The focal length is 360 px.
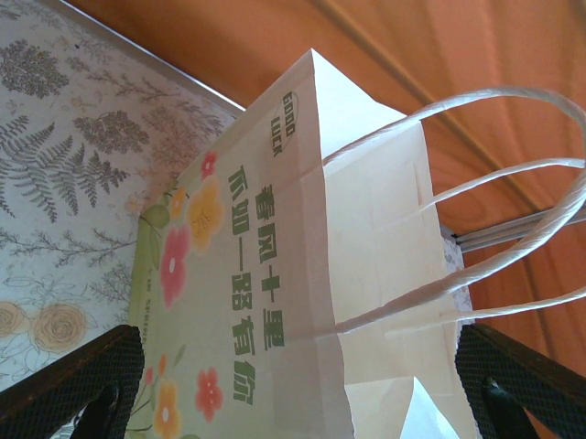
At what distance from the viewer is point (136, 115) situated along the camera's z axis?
1.338 feet

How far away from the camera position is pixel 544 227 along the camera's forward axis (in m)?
0.083

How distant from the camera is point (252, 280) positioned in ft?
0.632

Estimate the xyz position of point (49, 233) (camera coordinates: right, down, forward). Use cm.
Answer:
(-21.4, 1.3, 31.1)

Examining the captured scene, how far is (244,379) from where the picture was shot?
0.604ft

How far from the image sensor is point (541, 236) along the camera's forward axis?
0.083 metres

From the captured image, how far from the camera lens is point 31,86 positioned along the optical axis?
0.340 m

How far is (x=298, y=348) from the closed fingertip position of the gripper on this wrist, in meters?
0.067

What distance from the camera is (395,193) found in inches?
10.39

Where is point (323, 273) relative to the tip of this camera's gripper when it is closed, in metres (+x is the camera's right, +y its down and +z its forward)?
(0.011, -0.009, 0.057)

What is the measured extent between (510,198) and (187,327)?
0.786 metres

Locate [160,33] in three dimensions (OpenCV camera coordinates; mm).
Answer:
(-169, -236, 451)

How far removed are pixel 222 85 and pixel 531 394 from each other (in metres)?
0.532

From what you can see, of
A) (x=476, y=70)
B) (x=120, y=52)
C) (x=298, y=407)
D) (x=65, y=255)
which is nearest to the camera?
(x=298, y=407)

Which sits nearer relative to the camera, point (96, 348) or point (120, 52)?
point (96, 348)

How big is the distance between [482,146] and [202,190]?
56.8 cm

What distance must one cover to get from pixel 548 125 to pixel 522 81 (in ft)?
0.412

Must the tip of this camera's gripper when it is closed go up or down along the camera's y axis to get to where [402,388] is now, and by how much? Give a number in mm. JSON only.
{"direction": "down", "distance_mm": 43}

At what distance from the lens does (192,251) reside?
257mm

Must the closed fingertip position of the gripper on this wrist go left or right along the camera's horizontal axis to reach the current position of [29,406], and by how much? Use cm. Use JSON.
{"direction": "left", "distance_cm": 4.5}

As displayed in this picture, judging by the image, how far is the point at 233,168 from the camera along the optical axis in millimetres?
232

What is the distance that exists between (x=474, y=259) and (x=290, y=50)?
28.83 inches

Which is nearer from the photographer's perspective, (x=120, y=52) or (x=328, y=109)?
(x=328, y=109)

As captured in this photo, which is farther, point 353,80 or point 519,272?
point 519,272

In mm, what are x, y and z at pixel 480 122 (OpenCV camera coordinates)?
(310, -160, 588)

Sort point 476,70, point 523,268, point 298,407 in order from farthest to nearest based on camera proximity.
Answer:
1. point 523,268
2. point 476,70
3. point 298,407

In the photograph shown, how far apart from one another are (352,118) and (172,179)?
10.43 inches
